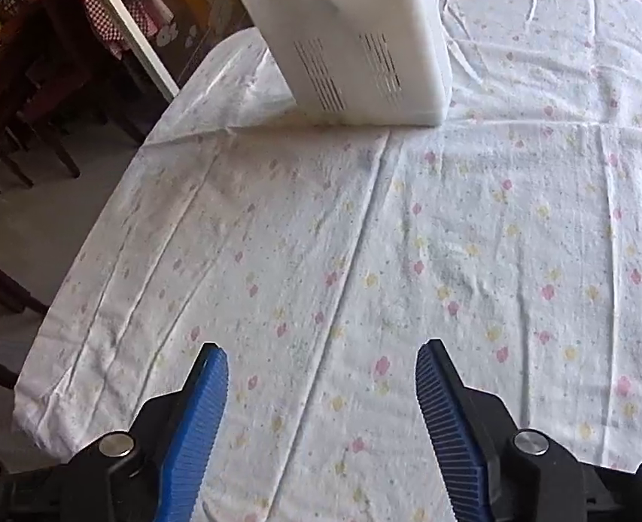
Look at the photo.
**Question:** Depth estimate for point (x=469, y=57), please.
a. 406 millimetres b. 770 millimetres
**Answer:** a

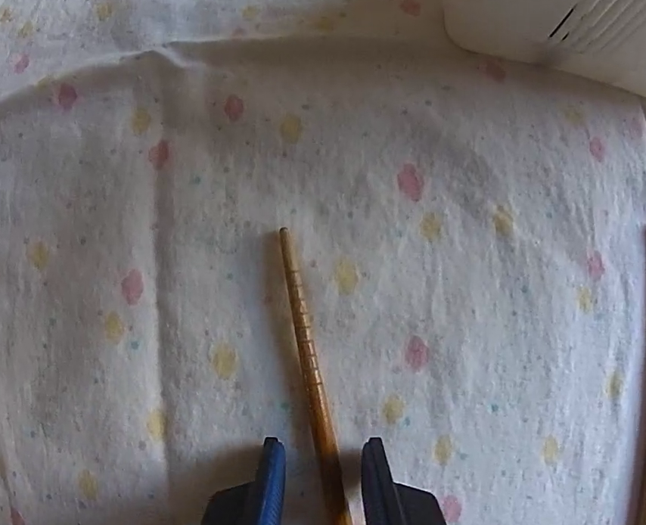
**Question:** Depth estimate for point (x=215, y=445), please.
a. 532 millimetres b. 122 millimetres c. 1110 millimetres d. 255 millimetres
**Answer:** b

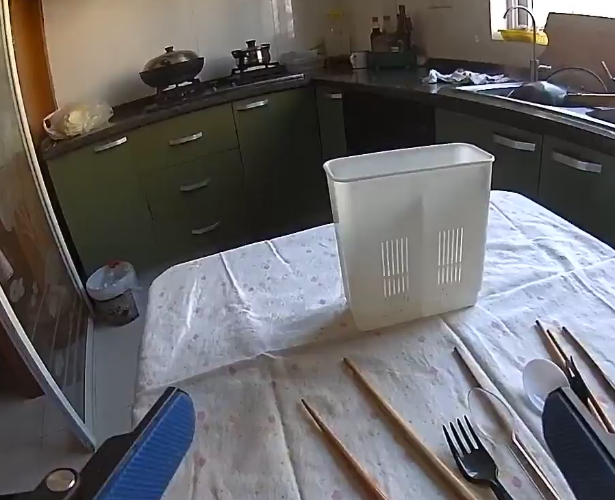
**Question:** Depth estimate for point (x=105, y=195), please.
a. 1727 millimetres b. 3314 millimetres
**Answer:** a

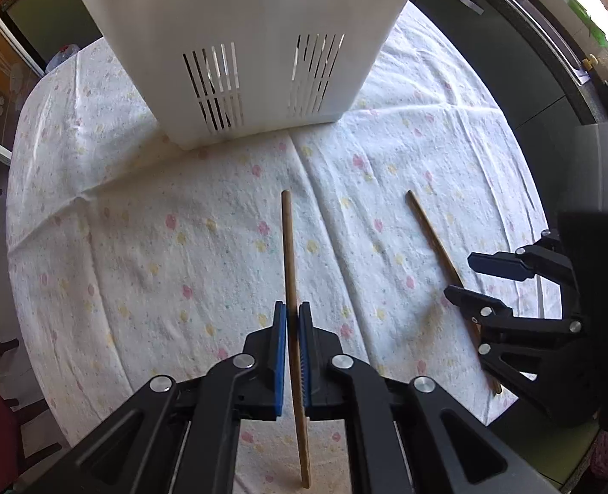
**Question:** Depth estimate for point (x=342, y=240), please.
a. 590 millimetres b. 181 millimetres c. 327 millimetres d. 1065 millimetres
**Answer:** b

